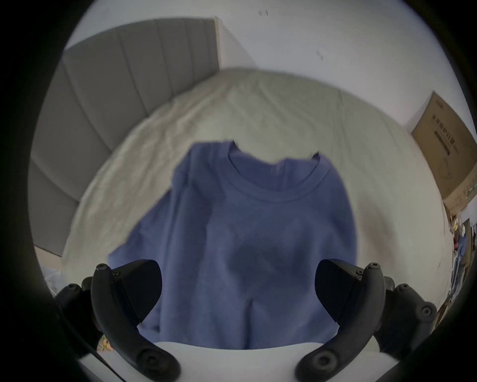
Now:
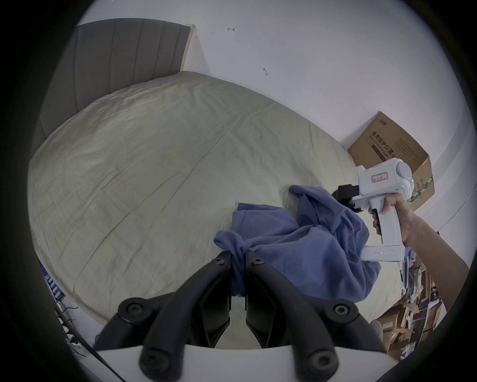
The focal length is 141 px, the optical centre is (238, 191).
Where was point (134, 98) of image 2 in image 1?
[192, 119]
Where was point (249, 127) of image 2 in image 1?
[356, 145]
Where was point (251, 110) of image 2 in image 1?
[337, 111]
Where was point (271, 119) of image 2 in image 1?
[359, 122]
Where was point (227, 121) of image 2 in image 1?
[335, 141]
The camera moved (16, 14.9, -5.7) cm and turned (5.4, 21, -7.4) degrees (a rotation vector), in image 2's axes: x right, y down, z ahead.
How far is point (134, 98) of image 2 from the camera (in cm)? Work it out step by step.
Match in image 1: (192, 119)
Lens distortion: too large to triangulate
Depth ≈ 33.2 cm
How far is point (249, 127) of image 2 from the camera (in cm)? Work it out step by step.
Match in image 1: (356, 145)
Lens distortion: too large to triangulate
Depth ≈ 42.3 cm
